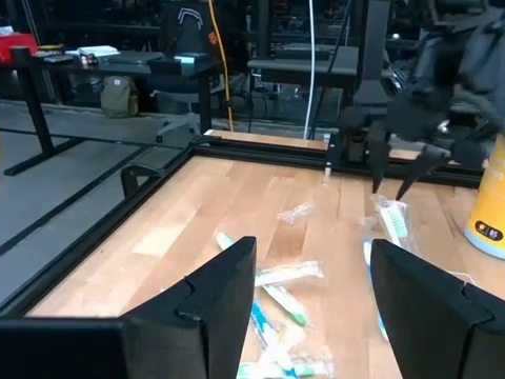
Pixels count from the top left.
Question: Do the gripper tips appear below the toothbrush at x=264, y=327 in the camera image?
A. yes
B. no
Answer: B.

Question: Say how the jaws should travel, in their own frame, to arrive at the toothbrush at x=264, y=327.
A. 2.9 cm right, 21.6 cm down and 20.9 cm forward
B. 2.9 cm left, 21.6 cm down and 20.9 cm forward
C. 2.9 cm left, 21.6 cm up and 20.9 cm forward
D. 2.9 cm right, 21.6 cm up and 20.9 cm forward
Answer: B.

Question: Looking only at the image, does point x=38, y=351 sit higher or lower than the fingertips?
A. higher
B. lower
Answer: B.

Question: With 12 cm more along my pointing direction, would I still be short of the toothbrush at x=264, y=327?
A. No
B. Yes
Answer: B.

